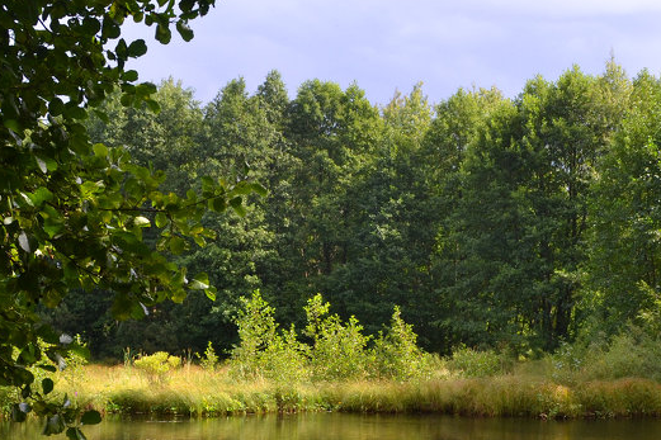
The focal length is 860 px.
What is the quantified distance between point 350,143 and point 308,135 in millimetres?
2121

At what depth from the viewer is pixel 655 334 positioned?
954 inches

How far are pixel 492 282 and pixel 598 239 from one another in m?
5.39

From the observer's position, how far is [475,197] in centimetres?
3482

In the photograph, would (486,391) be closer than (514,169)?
Yes

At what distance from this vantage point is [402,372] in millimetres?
23353

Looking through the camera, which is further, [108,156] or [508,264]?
[508,264]

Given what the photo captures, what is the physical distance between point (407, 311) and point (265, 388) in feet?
58.5

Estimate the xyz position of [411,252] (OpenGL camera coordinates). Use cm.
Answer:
(370, -151, -3844)

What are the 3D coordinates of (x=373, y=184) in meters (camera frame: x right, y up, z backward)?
(2.06, 1.55, -39.54)

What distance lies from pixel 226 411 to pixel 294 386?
6.17 feet

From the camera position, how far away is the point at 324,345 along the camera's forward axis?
23474 millimetres

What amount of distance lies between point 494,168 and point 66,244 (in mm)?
33100

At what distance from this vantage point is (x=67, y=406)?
2.43m

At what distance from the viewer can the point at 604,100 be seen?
33741mm

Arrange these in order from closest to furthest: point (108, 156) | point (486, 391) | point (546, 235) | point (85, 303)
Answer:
point (108, 156) < point (486, 391) < point (546, 235) < point (85, 303)

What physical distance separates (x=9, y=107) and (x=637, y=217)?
28286mm

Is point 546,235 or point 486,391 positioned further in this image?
point 546,235

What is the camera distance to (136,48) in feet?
7.83

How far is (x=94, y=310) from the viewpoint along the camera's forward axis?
3953 cm

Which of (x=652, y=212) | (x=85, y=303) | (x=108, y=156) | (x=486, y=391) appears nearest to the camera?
(x=108, y=156)

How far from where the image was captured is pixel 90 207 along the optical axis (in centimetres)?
226

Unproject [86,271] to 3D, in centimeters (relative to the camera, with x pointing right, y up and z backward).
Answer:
(-59, -14, -223)
